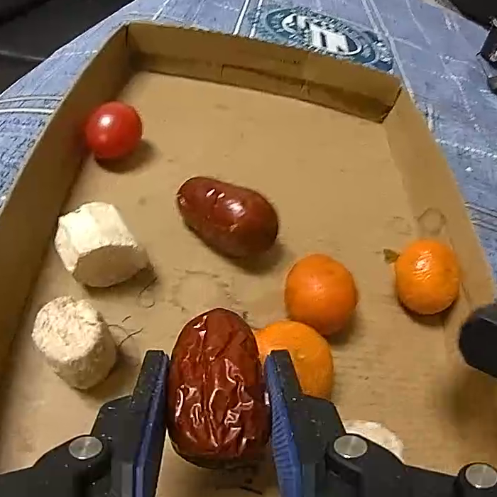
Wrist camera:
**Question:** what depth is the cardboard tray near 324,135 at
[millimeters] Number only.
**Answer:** 276

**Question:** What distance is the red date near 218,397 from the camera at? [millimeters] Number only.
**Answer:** 102

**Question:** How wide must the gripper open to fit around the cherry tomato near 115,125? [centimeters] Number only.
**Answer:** 2.9

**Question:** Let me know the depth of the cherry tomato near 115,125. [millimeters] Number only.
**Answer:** 208

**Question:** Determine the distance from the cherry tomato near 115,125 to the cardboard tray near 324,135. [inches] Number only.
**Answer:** 5.5

